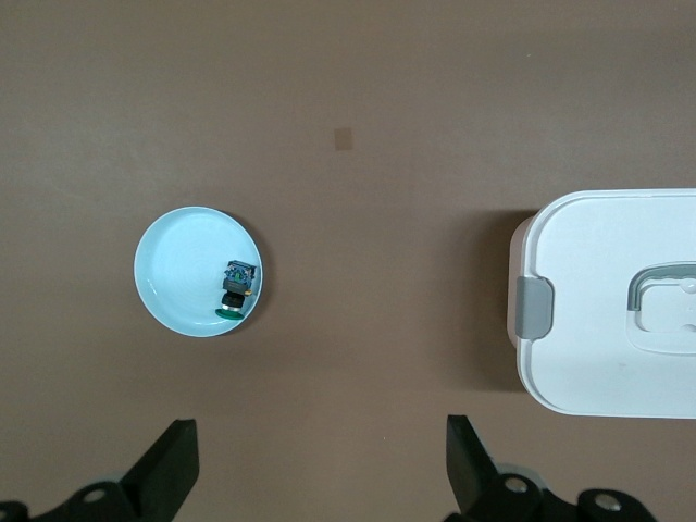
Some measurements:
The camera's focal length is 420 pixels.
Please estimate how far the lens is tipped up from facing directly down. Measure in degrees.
roughly 8°

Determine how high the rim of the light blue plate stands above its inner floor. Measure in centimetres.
roughly 1.6 centimeters

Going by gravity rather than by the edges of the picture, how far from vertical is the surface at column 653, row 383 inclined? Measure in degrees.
roughly 89°

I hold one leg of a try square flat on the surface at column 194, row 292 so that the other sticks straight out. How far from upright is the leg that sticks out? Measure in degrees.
roughly 1°

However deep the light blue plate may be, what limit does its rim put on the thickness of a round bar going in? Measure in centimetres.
roughly 17.1 centimeters

